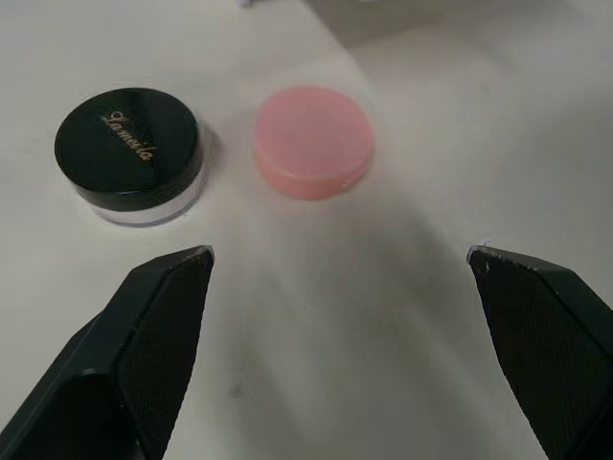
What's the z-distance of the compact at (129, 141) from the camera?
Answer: Approx. 5.8 inches.
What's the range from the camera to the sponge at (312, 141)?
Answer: Approx. 6.8 inches.
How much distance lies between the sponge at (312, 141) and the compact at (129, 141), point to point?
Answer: Approx. 3.0 inches.
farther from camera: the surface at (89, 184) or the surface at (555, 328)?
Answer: The surface at (89, 184).
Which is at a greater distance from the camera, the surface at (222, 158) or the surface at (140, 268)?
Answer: The surface at (222, 158).
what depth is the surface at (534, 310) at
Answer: Approx. 2.9 inches.
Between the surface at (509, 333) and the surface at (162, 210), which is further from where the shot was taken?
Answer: The surface at (162, 210).
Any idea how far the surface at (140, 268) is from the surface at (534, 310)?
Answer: Approx. 3.1 inches.
